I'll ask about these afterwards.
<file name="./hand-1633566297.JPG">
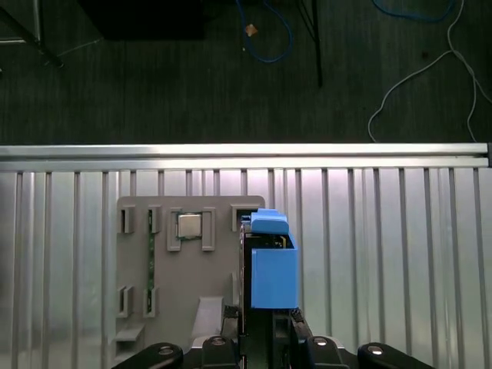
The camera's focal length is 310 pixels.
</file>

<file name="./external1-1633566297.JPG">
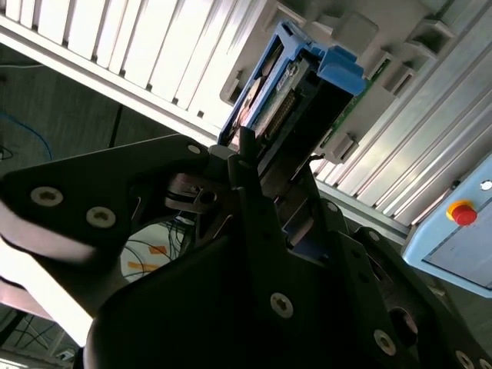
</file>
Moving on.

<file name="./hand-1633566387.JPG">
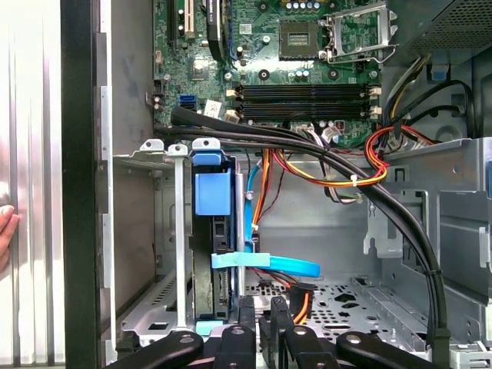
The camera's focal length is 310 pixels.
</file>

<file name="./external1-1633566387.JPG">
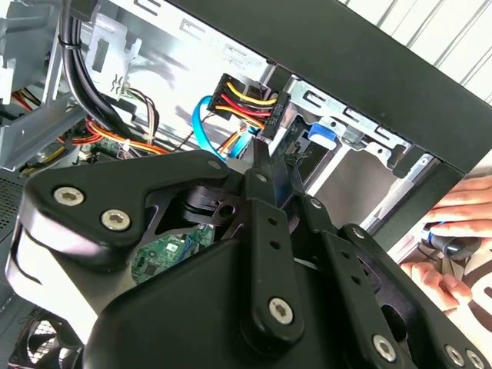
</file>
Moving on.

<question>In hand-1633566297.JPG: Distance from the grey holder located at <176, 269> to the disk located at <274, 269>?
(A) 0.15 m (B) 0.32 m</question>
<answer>B</answer>
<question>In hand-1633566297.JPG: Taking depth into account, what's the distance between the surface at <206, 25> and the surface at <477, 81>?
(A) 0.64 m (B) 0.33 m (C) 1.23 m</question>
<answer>C</answer>
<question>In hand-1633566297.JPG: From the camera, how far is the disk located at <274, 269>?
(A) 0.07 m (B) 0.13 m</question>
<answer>B</answer>
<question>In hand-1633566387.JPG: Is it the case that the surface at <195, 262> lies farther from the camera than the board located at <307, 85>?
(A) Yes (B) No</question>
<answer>B</answer>
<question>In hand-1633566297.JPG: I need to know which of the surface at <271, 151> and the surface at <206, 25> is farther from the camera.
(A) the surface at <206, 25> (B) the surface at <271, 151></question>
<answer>A</answer>
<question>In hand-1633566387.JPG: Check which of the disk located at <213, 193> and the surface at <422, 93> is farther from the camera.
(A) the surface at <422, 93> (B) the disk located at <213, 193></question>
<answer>A</answer>
